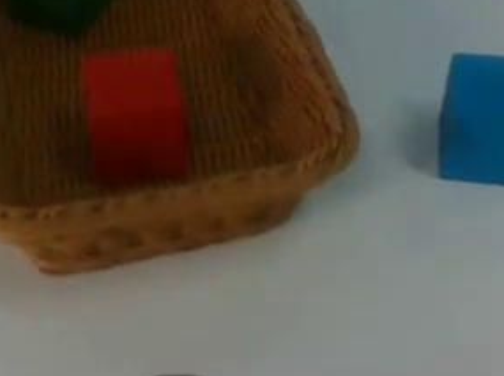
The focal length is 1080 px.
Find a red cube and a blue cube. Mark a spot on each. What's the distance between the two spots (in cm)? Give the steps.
Red cube: at (133, 92), depth ≈ 54.9 cm
Blue cube: at (499, 106), depth ≈ 54.8 cm
Offset across the image ≈ 18.4 cm
Depth offset = 54.9 - 54.8 = 0.1 cm
Straight-line distance = √(offset across the image² + depth offset²) = √(18.4² + 0.1²) = 18.4 cm
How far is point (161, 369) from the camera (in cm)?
50.6
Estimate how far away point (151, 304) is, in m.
0.533
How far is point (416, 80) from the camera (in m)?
0.637
